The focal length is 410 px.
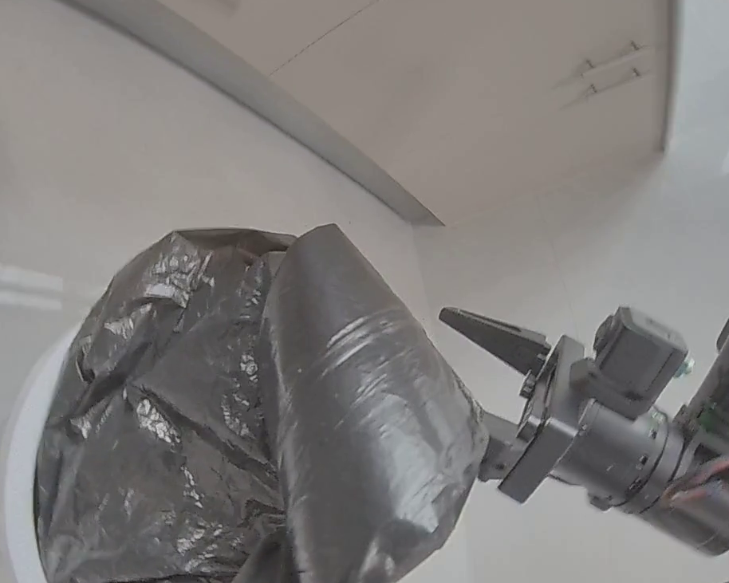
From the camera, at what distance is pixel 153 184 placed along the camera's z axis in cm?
51.0

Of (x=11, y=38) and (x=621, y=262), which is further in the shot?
(x=621, y=262)

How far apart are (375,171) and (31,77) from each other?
803 millimetres

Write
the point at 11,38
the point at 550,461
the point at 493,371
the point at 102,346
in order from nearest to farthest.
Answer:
the point at 102,346
the point at 550,461
the point at 11,38
the point at 493,371

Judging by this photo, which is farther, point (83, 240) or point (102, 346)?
point (83, 240)

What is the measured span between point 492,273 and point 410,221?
320 millimetres

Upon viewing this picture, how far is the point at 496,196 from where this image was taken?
1.16m

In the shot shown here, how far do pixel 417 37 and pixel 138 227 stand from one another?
0.52 m

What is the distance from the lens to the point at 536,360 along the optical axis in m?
0.26

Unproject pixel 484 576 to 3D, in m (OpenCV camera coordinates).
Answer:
(0.372, 0.799, 1.021)

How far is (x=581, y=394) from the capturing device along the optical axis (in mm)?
193

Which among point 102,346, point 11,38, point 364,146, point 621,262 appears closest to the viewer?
point 102,346

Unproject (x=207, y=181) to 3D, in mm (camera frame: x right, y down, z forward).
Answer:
(-241, -177, 608)

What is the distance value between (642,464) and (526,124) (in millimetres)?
853

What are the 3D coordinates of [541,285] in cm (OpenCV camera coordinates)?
(49.1, -2.0, 112.5)

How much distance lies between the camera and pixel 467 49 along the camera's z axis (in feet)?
2.15

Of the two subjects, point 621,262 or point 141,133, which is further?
point 621,262

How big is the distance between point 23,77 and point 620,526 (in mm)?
1465

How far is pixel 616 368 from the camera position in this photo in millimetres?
182

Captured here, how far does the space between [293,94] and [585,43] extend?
20.93 inches

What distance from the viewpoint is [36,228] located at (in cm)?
35.0

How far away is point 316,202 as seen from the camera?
0.88 metres

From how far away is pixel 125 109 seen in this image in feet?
1.64
